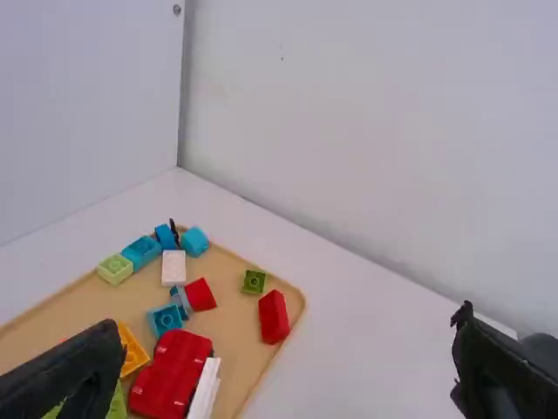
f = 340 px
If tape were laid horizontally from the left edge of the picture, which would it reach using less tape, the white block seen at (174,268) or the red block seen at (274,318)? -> The white block.
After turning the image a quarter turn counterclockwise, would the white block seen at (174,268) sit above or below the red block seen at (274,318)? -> Below.
